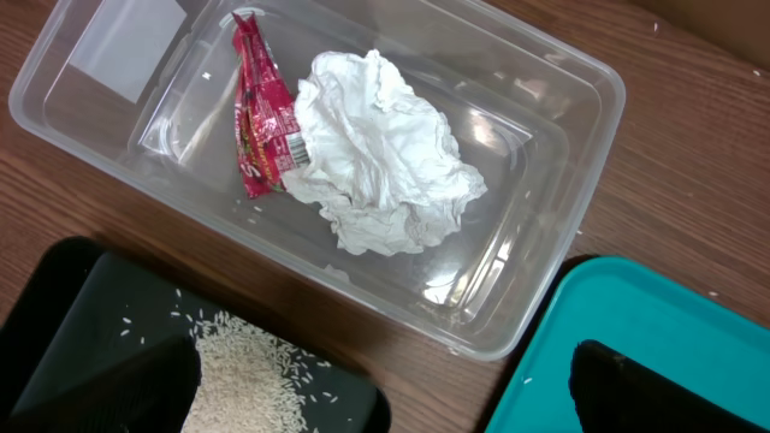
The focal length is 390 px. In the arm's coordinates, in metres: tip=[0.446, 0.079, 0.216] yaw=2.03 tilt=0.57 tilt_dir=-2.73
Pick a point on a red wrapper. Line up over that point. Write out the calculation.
Red wrapper: pixel (271, 144)
Where the gripper would land: (375, 302)
Gap right in the picture ≈ -0.081 m
Gap up in the picture ≈ 0.111 m
Picture right, in the arm's axes = (cos(yaw), sin(yaw)) = (cos(2.03), sin(2.03)) = (-0.443, 0.896)
Picture up, in the arm's axes = (-sin(yaw), cos(yaw)) = (-0.896, -0.443)
Move = gap right × picture right + gap up × picture up = -0.081 × (-0.443, 0.896) + 0.111 × (-0.896, -0.443) = (-0.064, -0.122) m
New position = tip + move = (0.446, 0.079) + (-0.064, -0.122) = (0.382, -0.043) m
Length of the move = √((-0.064)² + (-0.122)²) = 0.138 m
Lined up before moving (within 0.02 m)? 0.138 ≥ 0.02, so no
